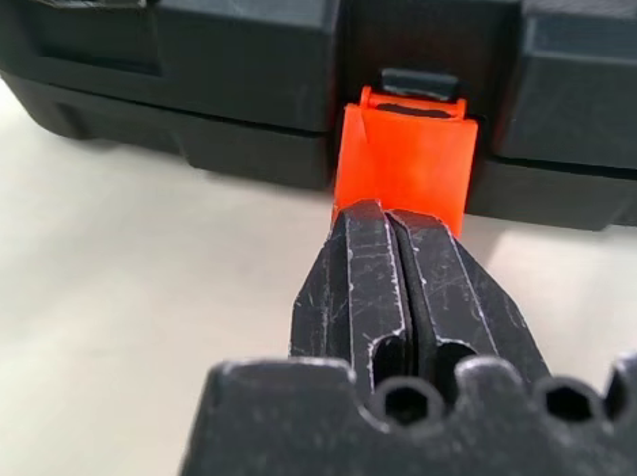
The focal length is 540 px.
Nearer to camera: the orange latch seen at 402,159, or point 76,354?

The orange latch seen at 402,159

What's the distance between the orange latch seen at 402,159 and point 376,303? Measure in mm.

43 mm

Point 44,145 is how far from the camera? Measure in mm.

167 mm

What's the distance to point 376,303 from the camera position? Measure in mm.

67 mm

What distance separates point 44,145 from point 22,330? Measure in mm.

63 mm

